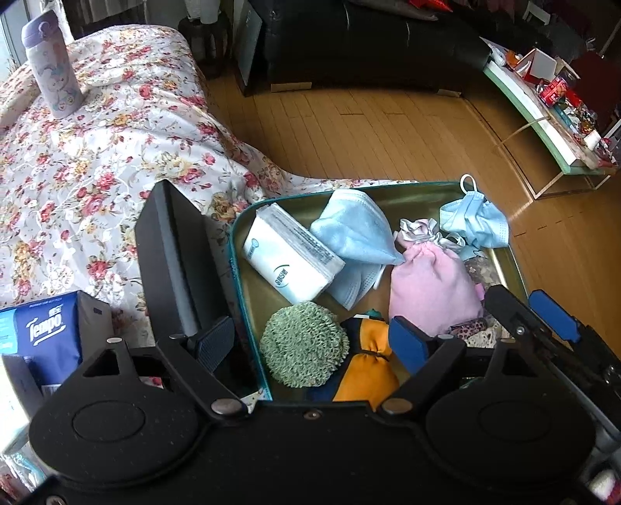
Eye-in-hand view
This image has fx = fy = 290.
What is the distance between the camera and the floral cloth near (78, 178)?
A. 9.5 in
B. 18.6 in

A. 9.5 in

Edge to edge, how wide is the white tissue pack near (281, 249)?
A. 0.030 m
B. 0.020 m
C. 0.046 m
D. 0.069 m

D. 0.069 m

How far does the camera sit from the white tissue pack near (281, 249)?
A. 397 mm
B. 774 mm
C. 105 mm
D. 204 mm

D. 204 mm

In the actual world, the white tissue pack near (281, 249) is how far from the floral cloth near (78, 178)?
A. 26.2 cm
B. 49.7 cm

A. 26.2 cm

